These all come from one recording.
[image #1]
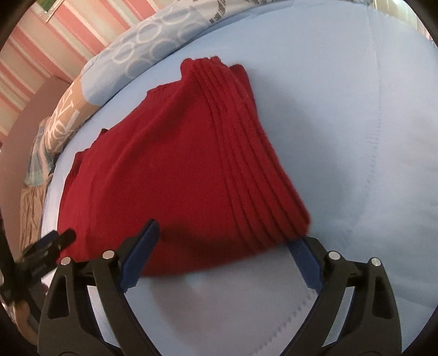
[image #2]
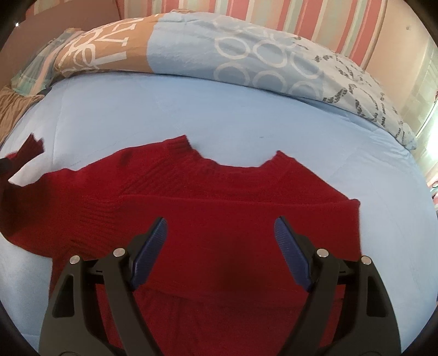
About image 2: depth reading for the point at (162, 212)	18 cm
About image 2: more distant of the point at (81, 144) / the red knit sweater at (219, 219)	the point at (81, 144)
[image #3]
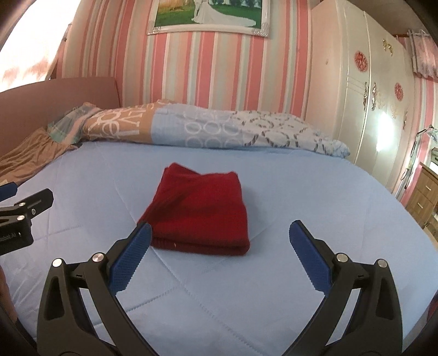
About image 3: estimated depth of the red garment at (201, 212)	34 cm
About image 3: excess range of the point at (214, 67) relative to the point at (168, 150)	69 cm
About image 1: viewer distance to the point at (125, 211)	14 cm
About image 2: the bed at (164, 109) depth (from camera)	30 cm
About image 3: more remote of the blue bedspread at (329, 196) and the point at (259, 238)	the blue bedspread at (329, 196)
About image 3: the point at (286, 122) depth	108 cm
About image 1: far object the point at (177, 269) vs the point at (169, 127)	the point at (169, 127)
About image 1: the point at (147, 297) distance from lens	12 cm
